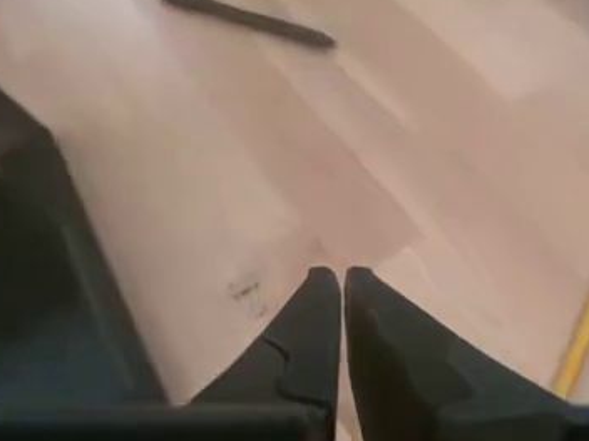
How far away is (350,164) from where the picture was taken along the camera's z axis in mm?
312

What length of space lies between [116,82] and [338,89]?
0.15 metres

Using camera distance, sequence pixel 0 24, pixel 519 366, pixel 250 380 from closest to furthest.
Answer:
pixel 250 380 → pixel 519 366 → pixel 0 24

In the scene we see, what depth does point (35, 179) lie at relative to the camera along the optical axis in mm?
283

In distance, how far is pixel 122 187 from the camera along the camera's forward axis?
33.4 centimetres

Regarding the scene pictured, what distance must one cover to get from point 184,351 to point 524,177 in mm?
203

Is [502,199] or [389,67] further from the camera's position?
[389,67]

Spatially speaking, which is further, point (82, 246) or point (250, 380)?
point (82, 246)

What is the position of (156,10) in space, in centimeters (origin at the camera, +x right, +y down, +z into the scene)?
(-10.0, -15.3, 38.9)

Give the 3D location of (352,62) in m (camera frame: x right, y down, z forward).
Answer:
(0.036, -0.100, 0.340)

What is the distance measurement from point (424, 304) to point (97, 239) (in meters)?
0.19

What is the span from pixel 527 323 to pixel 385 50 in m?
0.18

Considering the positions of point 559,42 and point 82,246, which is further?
point 559,42

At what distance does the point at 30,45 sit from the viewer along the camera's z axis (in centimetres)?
39.8

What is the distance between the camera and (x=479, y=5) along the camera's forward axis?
0.34 metres

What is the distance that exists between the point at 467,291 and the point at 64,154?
0.26 meters

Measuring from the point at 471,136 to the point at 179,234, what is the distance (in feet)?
0.58

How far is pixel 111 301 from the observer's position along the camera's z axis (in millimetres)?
284

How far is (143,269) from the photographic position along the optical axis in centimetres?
31.0

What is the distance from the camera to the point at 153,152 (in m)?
0.34

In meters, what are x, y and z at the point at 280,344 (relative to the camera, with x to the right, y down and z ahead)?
(-0.002, 0.016, 0.071)

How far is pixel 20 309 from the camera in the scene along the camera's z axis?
12.20 inches

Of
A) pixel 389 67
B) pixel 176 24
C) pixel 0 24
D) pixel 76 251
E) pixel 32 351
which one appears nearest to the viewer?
pixel 76 251
